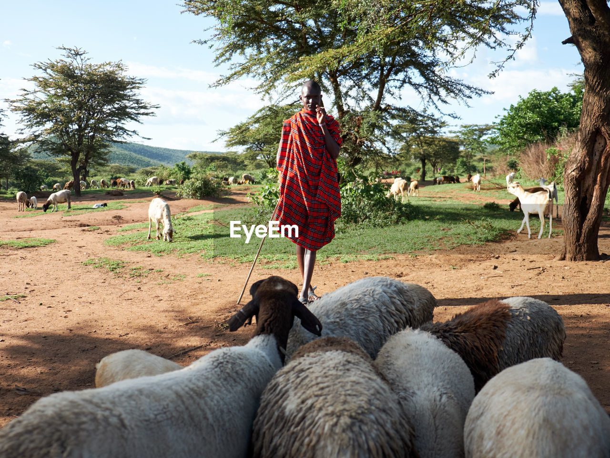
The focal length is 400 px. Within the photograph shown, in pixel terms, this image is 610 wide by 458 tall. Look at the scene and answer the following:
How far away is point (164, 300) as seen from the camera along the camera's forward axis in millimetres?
6168

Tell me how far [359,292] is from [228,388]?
64.7 inches

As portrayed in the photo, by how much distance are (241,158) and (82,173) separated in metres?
17.2

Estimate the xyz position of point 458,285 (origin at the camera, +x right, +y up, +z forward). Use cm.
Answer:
(242, -89, 624)

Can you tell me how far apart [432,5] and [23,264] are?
10.4 metres

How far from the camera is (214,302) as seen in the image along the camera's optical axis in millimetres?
5863

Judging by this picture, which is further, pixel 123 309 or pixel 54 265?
pixel 54 265

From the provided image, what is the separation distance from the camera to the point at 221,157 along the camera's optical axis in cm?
5600

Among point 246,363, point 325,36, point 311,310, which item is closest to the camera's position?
point 246,363

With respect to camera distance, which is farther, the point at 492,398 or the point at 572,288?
the point at 572,288

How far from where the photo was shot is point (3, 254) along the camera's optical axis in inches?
386

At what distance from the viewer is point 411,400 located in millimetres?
1937

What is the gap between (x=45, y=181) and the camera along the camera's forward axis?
1592 inches

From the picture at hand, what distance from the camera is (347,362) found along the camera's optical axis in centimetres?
189

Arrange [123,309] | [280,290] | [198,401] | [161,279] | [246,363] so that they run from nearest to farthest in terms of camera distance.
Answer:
[198,401] → [246,363] → [280,290] → [123,309] → [161,279]

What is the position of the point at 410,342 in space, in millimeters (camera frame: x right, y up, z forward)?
(632, -681, 2367)

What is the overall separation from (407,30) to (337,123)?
5.82 m

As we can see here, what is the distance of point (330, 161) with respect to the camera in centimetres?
493

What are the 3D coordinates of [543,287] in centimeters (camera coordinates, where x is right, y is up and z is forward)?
(357, -88, 591)

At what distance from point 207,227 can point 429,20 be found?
9.32 metres

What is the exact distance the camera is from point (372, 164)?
51.8ft

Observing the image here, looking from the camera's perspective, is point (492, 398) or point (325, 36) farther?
point (325, 36)

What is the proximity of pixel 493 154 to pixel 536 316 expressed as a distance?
6509cm
